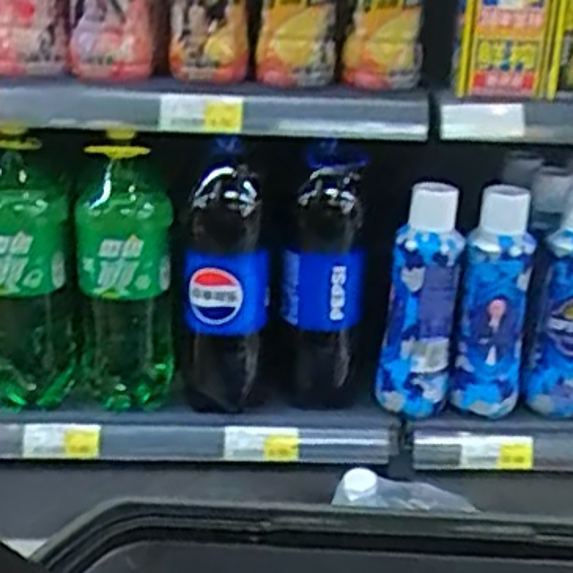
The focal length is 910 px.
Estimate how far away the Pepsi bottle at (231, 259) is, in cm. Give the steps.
Endpoints: (224, 137), (224, 411)
Actual size ≈ 31.6 cm
Size in pixels = 411 - 137 = 274 px
Depth = focal length · actual size / size in pixels = 910 · 31.6 / 274 = 104.9 cm
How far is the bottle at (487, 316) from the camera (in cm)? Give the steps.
Endpoints: (507, 185), (481, 416)
Actual size ≈ 27.5 cm
Size in pixels = √((507 - 481)² + (416 - 185)²) = 232 px
Depth = focal length · actual size / size in pixels = 910 · 27.5 / 232 = 107.9 cm
